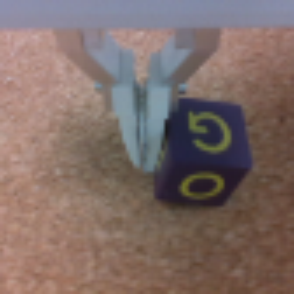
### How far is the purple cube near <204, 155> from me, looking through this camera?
14.7 cm.

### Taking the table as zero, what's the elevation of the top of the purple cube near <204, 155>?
4.7 cm.

